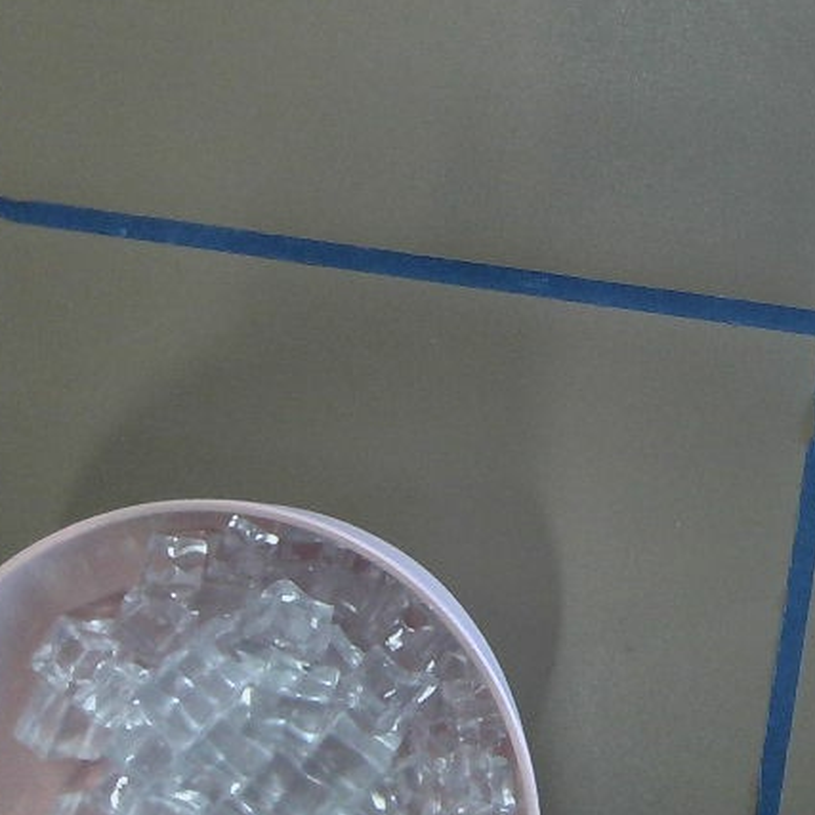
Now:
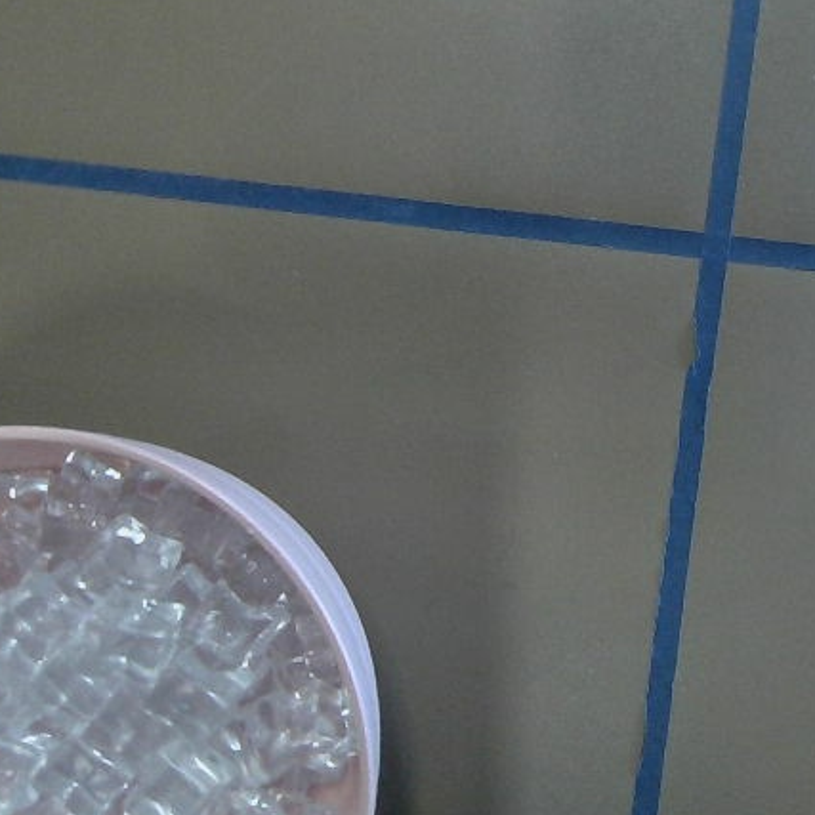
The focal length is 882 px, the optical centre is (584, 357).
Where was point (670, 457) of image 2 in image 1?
[791, 528]
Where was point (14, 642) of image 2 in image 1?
[175, 700]
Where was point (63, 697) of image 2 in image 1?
[220, 756]
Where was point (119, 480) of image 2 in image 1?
[276, 544]
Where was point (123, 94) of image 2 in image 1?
[270, 165]
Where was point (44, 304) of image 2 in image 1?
[187, 364]
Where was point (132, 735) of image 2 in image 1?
[283, 795]
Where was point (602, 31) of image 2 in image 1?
[734, 118]
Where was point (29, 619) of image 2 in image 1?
[190, 678]
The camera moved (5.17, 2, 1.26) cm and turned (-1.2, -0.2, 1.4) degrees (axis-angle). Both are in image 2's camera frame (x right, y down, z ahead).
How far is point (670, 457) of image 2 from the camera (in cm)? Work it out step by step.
Match in image 1: (791, 528)
Lens distortion: small
Without the rotation = (791, 528) rotated by (1.2, 0.2, -1.4) degrees = (797, 504)
Shift in x = 797 − 670 = 127 px
Pixels from centre = 797 − 584 = 213 px
Depth = (focal length × move right − pixels from centre × move ahead) ÷ shift = (882 × 5.17 − 213 × 1.26) ÷ 127 = (4559.94 − 268.38) ÷ 127 = 4291.56 ÷ 127 = 33.8 cm
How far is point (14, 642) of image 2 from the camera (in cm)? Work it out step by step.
Match in image 1: (175, 700)
Lens distortion: small
Without the rotation = (175, 700) rotated by (1.2, 0.2, -1.4) degrees = (190, 688)
Shift in x = 190 − 14 = 176 px
Pixels from centre = 190 − 584 = -394 px
Depth = (focal length × move right − pixels from centre × move ahead) ÷ shift = (882 × 5.17 − (-394) × 1.26) ÷ 176 = (4559.94 − (-496.44)) ÷ 176 = 5056.38 ÷ 176 = 28.7 cm
